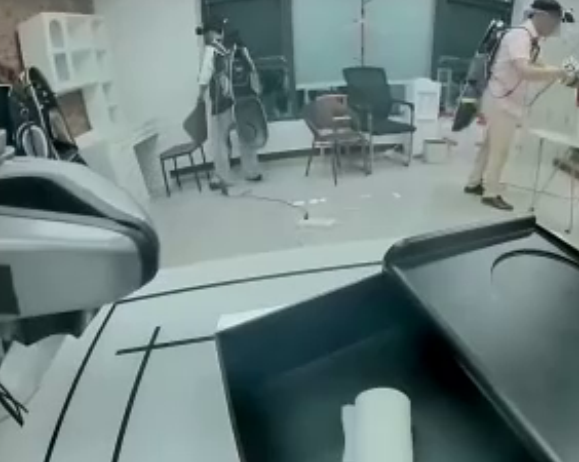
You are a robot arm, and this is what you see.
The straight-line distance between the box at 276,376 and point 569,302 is 7.7 inches.
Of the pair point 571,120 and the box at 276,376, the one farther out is point 571,120.
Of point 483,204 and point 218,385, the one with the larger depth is point 483,204.
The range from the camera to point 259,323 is 7.3 inches.
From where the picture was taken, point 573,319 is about 4.4 inches away.
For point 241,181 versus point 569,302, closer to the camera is point 569,302.
